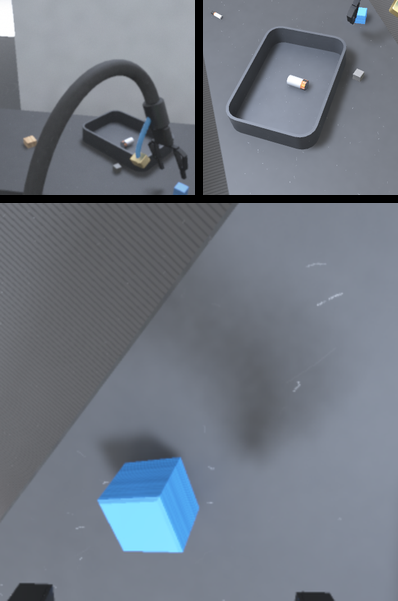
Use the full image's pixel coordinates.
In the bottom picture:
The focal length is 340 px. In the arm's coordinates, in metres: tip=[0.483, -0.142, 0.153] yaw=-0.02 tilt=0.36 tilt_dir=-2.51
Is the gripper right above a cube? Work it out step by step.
Cube: pixel (150, 505)
Going straight down, the gripper lands at: (217, 473)
Offset right in the image ≈ -0.022 m
Offset up in the image ≈ 0.002 m
Image right, in the arm's axes = (cos(yaw), sin(yaw)) = (cos(-0.02), sin(-0.02)) = (1.000, -0.020)
Image up, in the arm's axes = (-sin(yaw), cos(yaw)) = (0.020, 1.000)
Move = offset right × image right + offset up × image up = -0.022 × (1.000, -0.020) + 0.002 × (0.020, 1.000) = (-0.022, 0.002) m
Target = tip + move = (0.483, -0.142) + (-0.022, 0.002) = (0.461, -0.140) m
Length of the move = √((-0.022)² + 0.002²) = 0.022 m
Lined up (within 0.02 m)? 0.022 ≥ 0.02, so no
